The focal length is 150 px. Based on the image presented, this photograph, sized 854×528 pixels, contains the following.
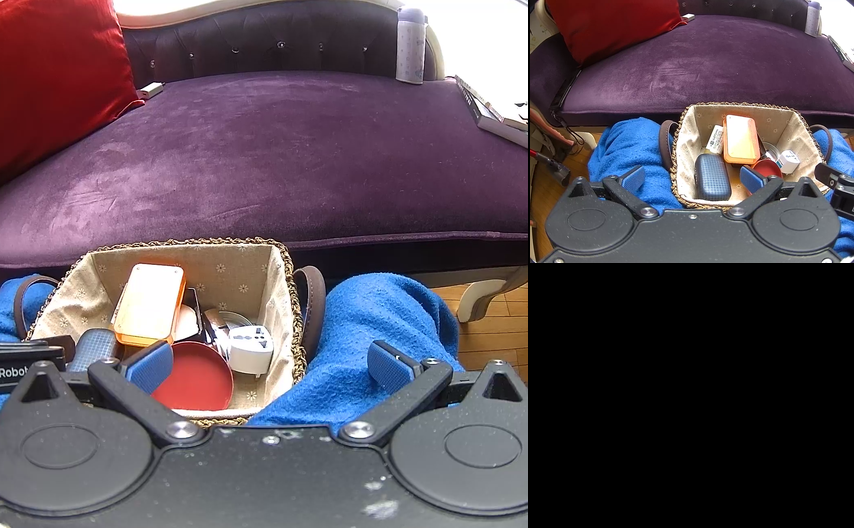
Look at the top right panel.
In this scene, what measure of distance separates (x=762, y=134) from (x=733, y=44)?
25.4 centimetres

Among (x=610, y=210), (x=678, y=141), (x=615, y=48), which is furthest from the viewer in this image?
(x=615, y=48)

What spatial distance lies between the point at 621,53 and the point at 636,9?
5.69 inches

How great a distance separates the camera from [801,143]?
0.226 m

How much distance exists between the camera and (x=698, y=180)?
0.667ft

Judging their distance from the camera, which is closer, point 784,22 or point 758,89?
point 758,89

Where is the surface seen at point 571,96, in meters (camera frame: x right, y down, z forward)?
(-0.346, -0.100, 0.316)

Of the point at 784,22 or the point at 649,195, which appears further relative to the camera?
the point at 784,22

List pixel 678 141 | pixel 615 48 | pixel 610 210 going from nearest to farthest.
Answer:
pixel 610 210 → pixel 678 141 → pixel 615 48

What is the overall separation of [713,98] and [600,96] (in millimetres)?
259

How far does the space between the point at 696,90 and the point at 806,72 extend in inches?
12.03

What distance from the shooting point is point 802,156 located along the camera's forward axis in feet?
0.711

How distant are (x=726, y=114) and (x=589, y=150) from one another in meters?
0.751

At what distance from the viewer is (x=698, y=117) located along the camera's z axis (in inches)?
10.89

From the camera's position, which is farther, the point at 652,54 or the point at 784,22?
the point at 784,22

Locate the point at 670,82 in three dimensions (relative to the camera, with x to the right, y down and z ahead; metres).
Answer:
(-0.047, -0.103, 0.298)

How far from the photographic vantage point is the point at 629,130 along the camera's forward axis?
0.215 m

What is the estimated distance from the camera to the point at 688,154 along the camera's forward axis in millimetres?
225

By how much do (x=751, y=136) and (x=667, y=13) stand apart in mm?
445

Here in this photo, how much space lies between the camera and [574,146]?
2.244ft

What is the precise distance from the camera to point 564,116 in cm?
32.2

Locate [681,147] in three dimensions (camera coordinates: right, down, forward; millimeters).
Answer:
(-17, 21, 210)

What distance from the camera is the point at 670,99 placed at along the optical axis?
0.932ft
